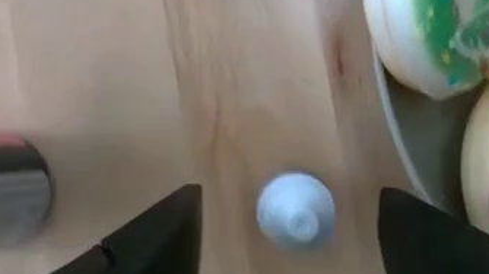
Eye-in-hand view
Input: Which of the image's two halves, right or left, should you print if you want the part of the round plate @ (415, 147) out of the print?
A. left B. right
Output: A
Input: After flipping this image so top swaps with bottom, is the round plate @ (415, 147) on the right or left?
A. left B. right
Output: B
